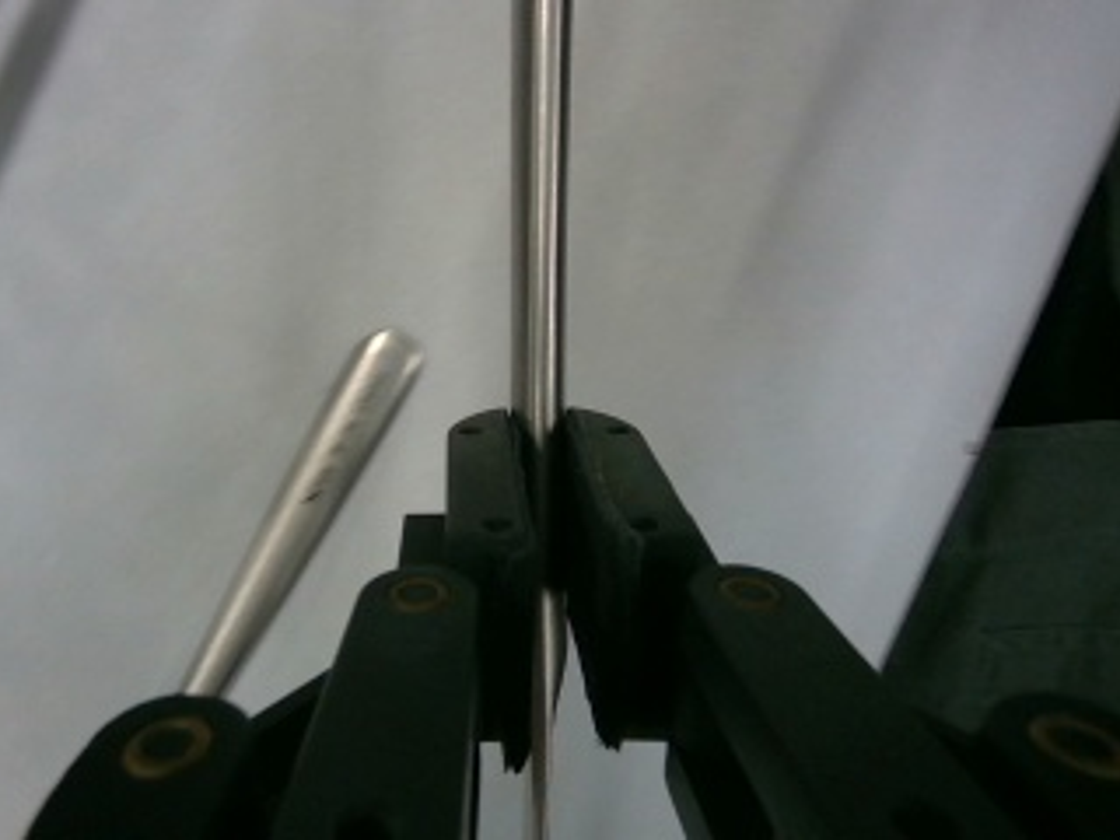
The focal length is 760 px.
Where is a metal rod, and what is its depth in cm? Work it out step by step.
Pixel: (379, 372)
Endpoints: (273, 502), (322, 529)
Span in the image = √((322 - 273)² + (529 - 502)²) = 56 px
Real span ≈ 1.1 cm
Depth = focal length · real span / span in the image = 760 · 1.1 / 56 = 14.9 cm
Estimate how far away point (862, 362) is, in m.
0.173
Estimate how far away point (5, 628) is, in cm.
14.7
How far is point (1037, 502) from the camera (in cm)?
22.4
